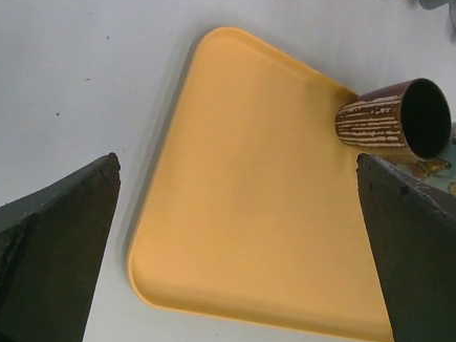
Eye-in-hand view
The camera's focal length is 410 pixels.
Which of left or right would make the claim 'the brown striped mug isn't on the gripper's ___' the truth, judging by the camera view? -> Left
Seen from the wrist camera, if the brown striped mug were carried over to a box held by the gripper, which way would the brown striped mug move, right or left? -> Left
